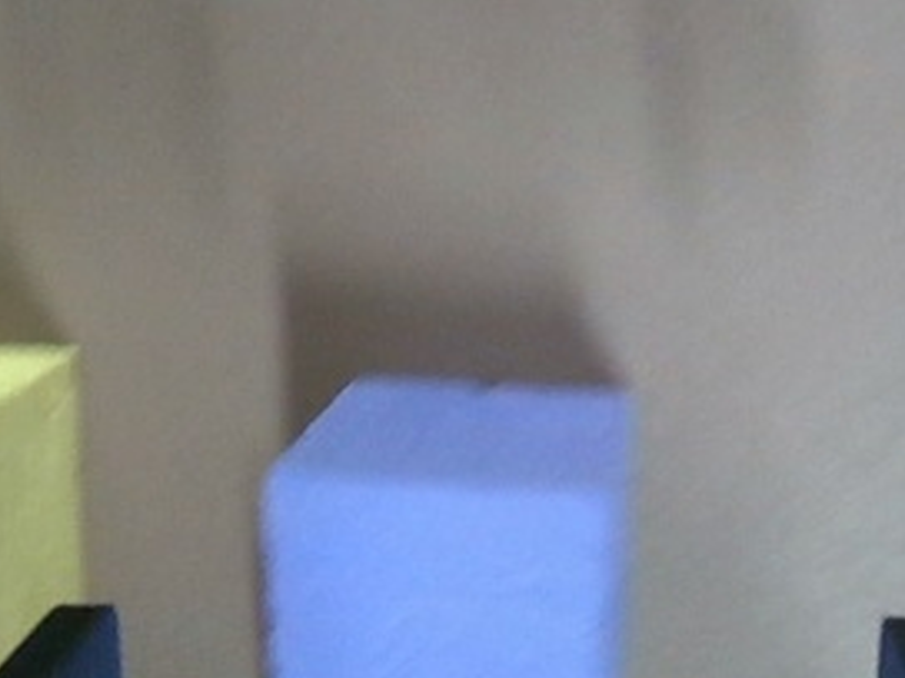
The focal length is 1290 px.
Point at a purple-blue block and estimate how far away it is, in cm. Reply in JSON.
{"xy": [444, 516], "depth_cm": 21.5}
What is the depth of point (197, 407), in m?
0.279
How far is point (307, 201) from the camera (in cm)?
27.1
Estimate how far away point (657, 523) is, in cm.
27.5
